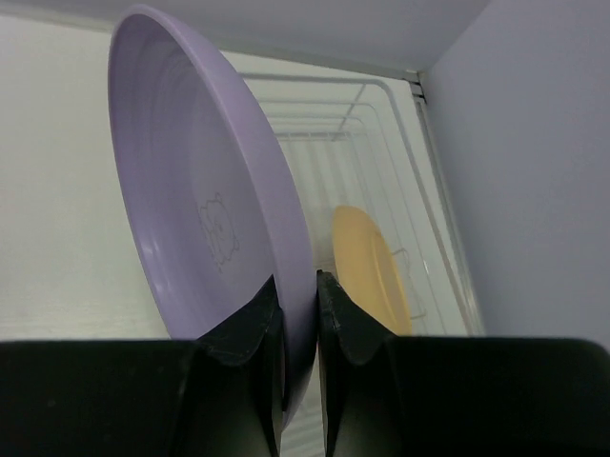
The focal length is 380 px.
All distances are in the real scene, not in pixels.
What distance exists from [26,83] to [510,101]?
66.0cm

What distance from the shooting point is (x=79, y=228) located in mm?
415

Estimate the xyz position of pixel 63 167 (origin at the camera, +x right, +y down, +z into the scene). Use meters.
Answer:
(-0.277, -0.070, 0.432)

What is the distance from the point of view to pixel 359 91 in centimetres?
63.7

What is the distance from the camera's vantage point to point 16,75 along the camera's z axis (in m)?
0.450

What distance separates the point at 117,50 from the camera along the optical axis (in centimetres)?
18.3

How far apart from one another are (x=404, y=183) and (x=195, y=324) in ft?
1.485

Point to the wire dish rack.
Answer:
(324, 95)

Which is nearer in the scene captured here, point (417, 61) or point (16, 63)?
point (16, 63)

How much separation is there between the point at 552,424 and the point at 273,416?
71 mm

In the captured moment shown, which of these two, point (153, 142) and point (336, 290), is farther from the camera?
point (153, 142)

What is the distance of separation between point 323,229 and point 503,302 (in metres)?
0.307

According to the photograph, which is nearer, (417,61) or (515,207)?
(515,207)

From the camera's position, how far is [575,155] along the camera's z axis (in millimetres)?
475

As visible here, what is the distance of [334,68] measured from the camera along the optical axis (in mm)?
655

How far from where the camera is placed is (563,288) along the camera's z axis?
488 mm

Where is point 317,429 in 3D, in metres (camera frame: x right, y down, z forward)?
(0.019, 0.232, 0.425)

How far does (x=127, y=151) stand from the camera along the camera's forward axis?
0.763 feet
